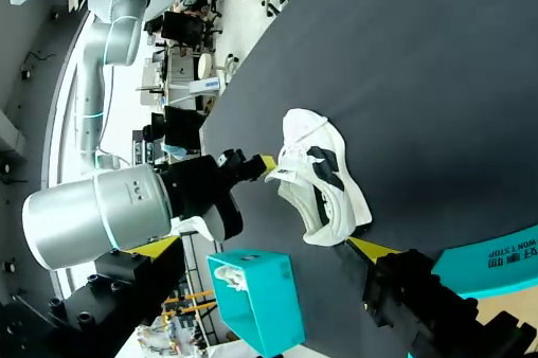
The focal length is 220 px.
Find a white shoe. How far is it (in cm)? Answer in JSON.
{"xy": [319, 185], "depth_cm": 35.6}
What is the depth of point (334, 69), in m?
0.417
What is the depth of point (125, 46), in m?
0.449
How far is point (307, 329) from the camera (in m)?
0.491
